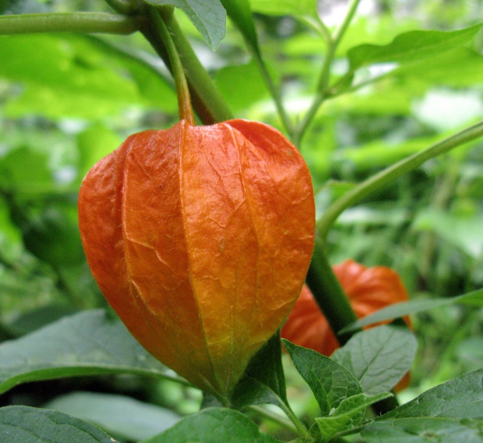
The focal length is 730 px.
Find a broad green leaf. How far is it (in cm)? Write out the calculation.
Location: (378, 357)
Endpoints: (345, 367), (417, 343)
Apparent span = √((417 − 345)² + (367 − 343)²) = 76 px
Actual span ≈ 1.5 cm
Distance = focal length × actual span ÷ apparent span = 730 × 1.5 ÷ 76 = 14.4 cm
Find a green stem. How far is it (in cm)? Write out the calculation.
Location: (174, 63)
Endpoints: (156, 8), (192, 125)
Apparent span = √((192 − 156)² + (125 − 8)²) = 122 px
Actual span ≈ 2.4 cm
Distance = focal length × actual span ÷ apparent span = 730 × 2.4 ÷ 122 = 14.4 cm
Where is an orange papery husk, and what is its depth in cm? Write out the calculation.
Location: (200, 241)
Endpoints: (198, 127), (206, 390)
Apparent span = √((206 − 198)² + (390 − 127)²) = 263 px
Actual span ≈ 4.8 cm
Distance = focal length × actual span ÷ apparent span = 730 × 4.8 ÷ 263 = 13.3 cm
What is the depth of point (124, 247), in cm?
13.4
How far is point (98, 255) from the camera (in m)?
0.138
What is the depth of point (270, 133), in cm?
14.1
